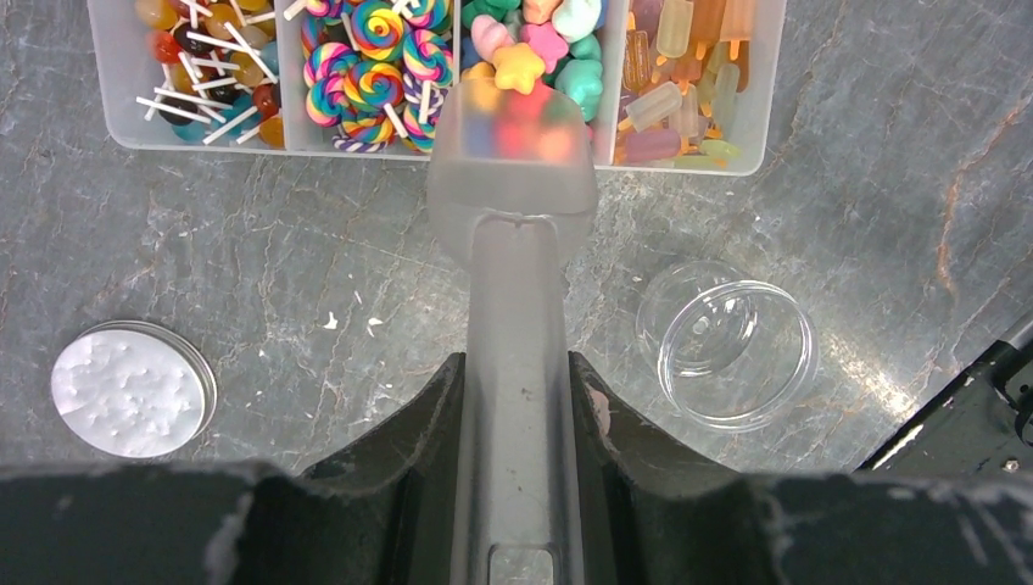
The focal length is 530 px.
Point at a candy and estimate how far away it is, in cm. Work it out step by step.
Position in the image: (518, 63)
Edges: (492, 61), (543, 73)
Apparent span = sqrt((543 - 492)^2 + (73 - 61)^2) = 52 px
True span: about 2.4 cm
Depth = focal length * true span / apparent span = 530 * 2.4 / 52 = 24.5 cm
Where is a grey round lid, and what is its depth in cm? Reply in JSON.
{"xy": [132, 389], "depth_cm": 29.9}
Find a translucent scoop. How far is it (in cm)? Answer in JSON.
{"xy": [512, 172], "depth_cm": 17.1}
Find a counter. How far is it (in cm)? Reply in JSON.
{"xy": [914, 182], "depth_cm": 31.6}
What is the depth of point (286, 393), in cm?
32.0
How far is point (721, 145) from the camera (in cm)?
26.0
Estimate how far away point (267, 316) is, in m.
0.30
